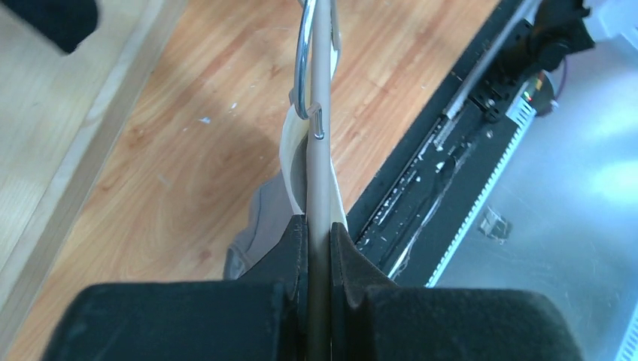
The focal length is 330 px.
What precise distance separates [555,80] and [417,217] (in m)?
0.379

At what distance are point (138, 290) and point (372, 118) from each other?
468 millimetres

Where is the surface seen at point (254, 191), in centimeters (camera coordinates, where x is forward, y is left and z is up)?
(41.6, 9.0, -1.0)

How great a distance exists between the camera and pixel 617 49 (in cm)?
62.9

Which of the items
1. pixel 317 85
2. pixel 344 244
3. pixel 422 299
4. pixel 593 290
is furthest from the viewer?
pixel 593 290

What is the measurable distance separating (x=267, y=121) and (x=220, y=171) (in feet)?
0.305

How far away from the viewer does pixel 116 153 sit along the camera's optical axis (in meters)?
0.391

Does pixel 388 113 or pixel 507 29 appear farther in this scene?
pixel 507 29

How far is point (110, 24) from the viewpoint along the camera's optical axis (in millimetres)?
405

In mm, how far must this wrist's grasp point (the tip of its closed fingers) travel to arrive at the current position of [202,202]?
300

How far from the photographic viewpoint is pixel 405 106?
497 millimetres

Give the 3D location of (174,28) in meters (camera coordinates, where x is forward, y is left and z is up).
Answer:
(0.427, 0.200, 0.207)

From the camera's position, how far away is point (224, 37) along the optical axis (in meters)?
0.443

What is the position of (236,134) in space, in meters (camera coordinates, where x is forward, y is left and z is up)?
(0.429, 0.117, 0.066)

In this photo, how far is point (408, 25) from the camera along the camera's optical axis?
0.519 meters

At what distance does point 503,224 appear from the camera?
50.8 cm

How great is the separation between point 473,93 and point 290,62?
299 millimetres

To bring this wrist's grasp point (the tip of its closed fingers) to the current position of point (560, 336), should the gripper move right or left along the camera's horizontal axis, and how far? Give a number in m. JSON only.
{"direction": "right", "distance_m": 0.024}

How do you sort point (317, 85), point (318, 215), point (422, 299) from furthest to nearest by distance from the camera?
point (317, 85) > point (318, 215) > point (422, 299)

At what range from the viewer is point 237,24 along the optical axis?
0.450 metres

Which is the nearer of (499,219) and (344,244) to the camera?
(344,244)

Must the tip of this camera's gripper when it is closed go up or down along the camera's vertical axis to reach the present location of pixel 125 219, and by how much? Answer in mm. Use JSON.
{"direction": "down", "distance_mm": 25}

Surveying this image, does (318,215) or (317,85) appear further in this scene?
(317,85)

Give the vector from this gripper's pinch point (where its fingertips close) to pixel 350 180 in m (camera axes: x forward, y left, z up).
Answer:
(0.310, -0.037, 0.024)

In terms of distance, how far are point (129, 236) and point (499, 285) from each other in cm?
51.7

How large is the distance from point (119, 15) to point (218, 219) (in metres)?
0.289

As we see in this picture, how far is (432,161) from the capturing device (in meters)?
0.496
